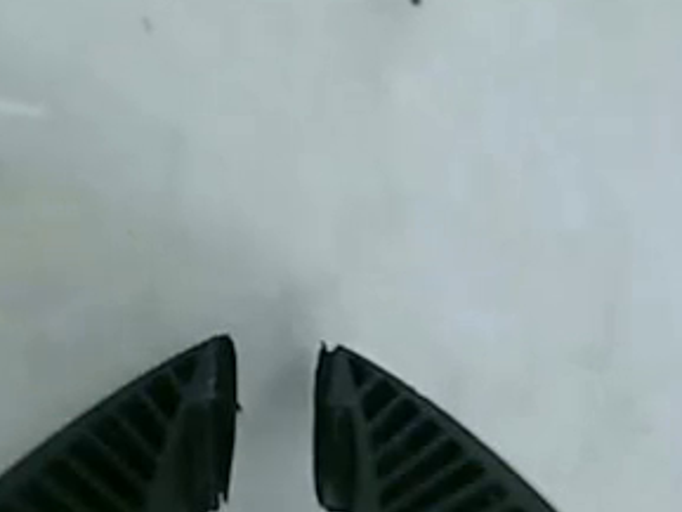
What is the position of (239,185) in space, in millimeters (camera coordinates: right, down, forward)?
(-13, -9, 131)

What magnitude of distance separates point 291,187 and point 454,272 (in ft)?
0.078

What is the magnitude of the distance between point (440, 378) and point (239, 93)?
45mm

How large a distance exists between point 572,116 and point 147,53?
0.053m

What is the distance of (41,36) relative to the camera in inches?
4.86

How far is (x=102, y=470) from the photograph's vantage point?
109 millimetres

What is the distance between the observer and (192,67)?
12.7 centimetres

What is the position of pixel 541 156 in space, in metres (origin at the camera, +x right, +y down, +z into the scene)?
(0.025, -0.012, 0.135)

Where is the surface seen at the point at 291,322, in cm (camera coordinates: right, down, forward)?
(-0.6, 0.8, 13.6)

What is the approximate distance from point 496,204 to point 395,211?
0.013 m

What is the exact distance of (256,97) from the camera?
12.9 centimetres

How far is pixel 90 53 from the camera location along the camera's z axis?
12.5 centimetres

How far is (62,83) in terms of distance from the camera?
0.125 m

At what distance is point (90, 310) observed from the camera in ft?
0.432

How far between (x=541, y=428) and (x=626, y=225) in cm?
2.9

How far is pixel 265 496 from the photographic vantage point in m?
0.140

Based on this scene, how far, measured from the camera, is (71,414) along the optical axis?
134 mm

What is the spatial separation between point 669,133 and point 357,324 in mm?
46
